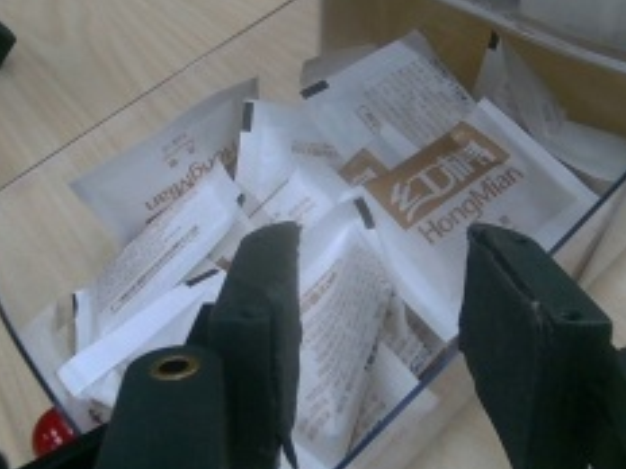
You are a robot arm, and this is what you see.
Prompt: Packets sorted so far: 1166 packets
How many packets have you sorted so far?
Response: 1166 packets

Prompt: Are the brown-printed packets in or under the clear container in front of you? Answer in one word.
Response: In

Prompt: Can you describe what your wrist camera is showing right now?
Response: My dark gripper fingers are reaching over a clear container filled with white paper packets printed in brown. The container sits on a light wood-grain surface, with part of a small shiny red object visible at the lower left. Another container is partly visible at the top right.

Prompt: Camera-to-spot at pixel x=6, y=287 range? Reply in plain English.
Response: The spot at pixel x=6, y=287 lies at roughly 22.0 centimeters from the camera.

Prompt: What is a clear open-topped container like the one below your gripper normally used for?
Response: It is normally used for holding and storing small items so they stay together and are easy to see.

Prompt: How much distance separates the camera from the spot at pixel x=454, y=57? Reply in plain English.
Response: From where the picture was taken, the spot at pixel x=454, y=57 is about 20.2 centimeters away.

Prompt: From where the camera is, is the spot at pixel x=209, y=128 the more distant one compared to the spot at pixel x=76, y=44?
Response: no

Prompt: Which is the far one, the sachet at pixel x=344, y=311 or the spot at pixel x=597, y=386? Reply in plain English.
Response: Of the sachet at pixel x=344, y=311 and the spot at pixel x=597, y=386, the one sitting further away is the sachet at pixel x=344, y=311.

